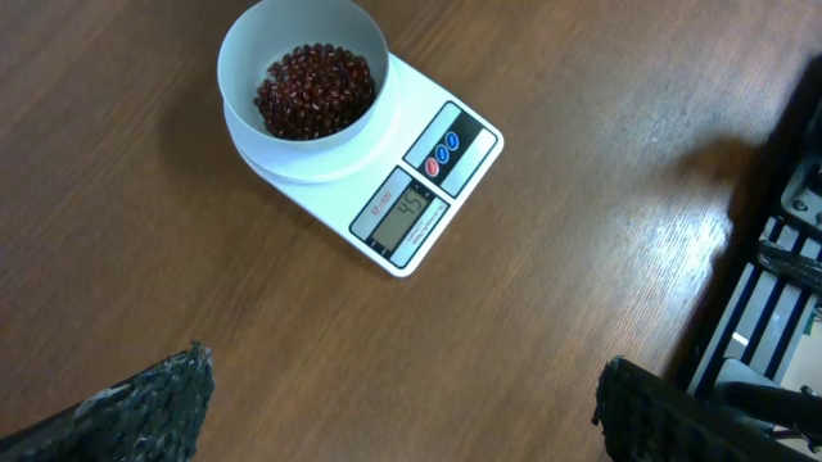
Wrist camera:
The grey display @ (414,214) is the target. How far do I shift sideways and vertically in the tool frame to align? Shift 0.2 cm to the right and 6.6 cm down.
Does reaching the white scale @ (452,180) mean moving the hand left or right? It's right for the white scale @ (452,180).
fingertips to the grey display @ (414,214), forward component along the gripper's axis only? Around 24.3 cm to go.
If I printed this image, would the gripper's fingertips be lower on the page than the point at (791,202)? Yes.
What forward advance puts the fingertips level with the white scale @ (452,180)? Estimated 26.3 cm.
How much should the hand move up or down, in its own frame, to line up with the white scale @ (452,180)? In the tool frame, the vertical correction needed to align with the white scale @ (452,180) is 4.3 cm down.
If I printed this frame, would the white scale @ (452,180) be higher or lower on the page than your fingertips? In the frame, the white scale @ (452,180) appears higher than the fingertips.
